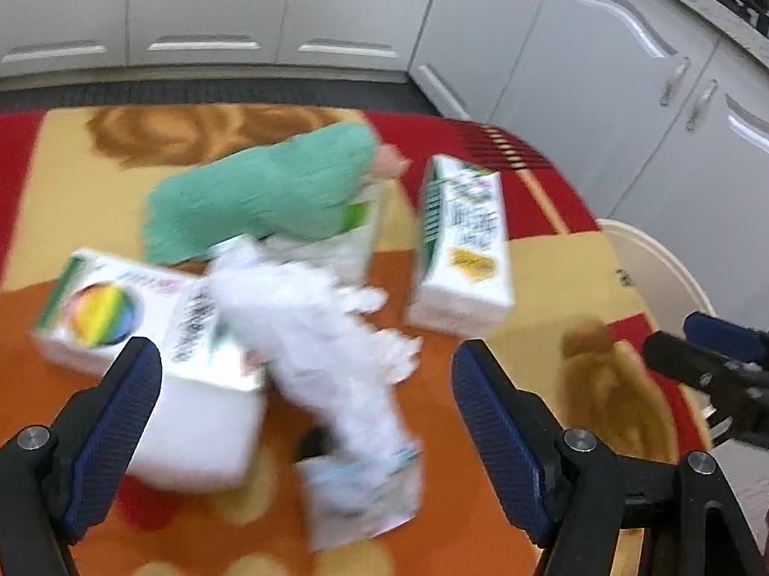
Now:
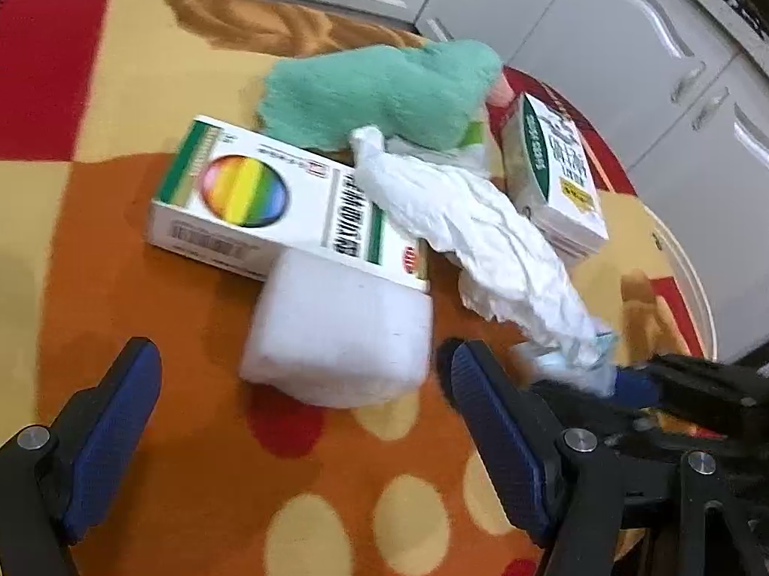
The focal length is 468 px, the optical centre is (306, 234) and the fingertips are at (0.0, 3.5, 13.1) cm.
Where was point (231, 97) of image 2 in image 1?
[128, 218]
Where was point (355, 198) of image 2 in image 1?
[201, 311]
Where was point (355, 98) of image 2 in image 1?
[216, 209]
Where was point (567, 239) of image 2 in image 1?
[458, 312]
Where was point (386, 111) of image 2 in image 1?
[248, 217]
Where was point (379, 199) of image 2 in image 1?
[219, 310]
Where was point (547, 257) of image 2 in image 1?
[367, 359]
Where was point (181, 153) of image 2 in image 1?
[58, 286]
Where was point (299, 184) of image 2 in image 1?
[150, 303]
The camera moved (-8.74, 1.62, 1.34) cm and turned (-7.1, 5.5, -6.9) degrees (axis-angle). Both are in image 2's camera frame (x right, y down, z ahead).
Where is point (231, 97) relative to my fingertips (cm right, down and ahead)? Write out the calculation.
In image 1: (128, 218)
Lens distortion: small
Corrected for the turn = (128, 218) rotated by (7.1, -5.5, 6.9) degrees = (78, 132)
Shift in x = 78 - 231 = -153 px
Pixels from centre = 78 - 306 = -228 px
Depth = (focal length * move right - pixels from centre * move ahead) / shift = (468 * (-8.74) - (-228) * 1.34) / (-153) = (-4090.32 - (-305.52)) / (-153) = -3784.8 / (-153) = 24.7 cm
Right of the camera ≈ -4.1 cm
Down from the camera ≈ -7.5 cm
Offset = (right, down, depth) - fingertips = (-4.1, -7.5, 24.7) - (0.0, 3.5, 13.1) = (-4.1, -11.0, 11.6) cm
Between the fingers? no
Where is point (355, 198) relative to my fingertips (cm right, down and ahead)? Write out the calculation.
In image 1: (201, 311)
Lens distortion: small
Corrected for the turn = (201, 311) rotated by (7.1, -5.5, 6.9) degrees = (149, 238)
Shift in x = 149 - 355 = -206 px
Pixels from centre = 149 - 306 = -157 px
Depth = (focal length * move right - pixels from centre * move ahead) / shift = (468 * (-8.74) - (-157) * 1.34) / (-206) = (-4090.32 - (-210.38)) / (-206) = -3879.94 / (-206) = 18.8 cm
Right of the camera = (x - centre x) * depth / focal length = (355 - 306) * 18.8 / 468 = 2.0 cm
Down from the camera = (y - centre y) * depth / focal length = (198 - 234) * 18.8 / 468 = -1.4 cm
Offset = (right, down, depth) - fingertips = (2.0, -1.4, 18.8) - (0.0, 3.5, 13.1) = (2.0, -4.9, 5.7) cm
Between the fingers? no
